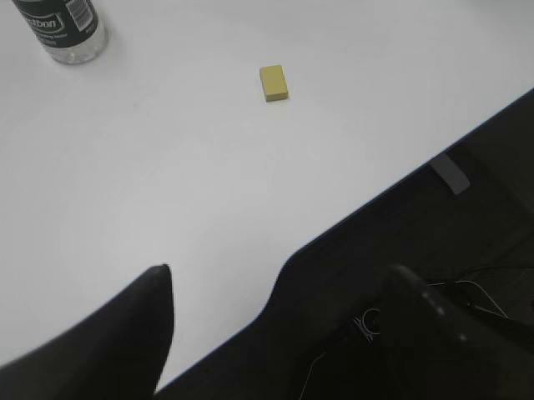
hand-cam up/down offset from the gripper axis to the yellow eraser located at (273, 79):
Up by 3.1 cm.
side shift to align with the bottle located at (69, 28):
Left by 17.5 cm.
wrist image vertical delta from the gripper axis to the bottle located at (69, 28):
Up by 7.4 cm.
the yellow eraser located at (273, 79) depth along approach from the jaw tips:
28.9 cm.
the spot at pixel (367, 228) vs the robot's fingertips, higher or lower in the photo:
Higher.
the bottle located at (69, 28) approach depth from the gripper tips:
28.3 cm.
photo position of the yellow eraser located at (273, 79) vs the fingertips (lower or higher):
Higher.
